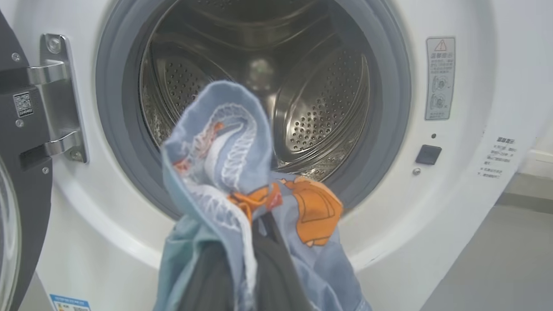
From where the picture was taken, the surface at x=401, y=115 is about 0.291 m away.
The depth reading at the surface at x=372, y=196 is 0.344 m.
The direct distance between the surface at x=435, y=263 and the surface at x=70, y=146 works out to 0.475 m.
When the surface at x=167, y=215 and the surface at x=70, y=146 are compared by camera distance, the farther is the surface at x=167, y=215.
